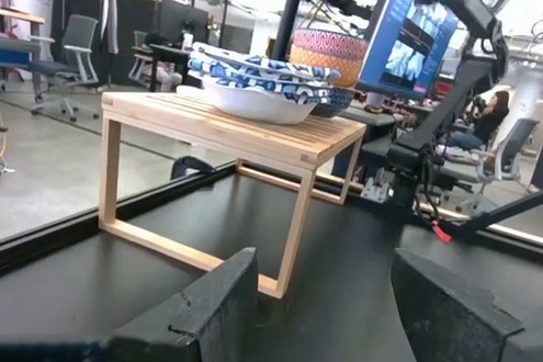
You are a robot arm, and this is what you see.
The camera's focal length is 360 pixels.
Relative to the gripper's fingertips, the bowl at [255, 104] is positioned 54 mm left, 21 mm up and 311 mm forward.
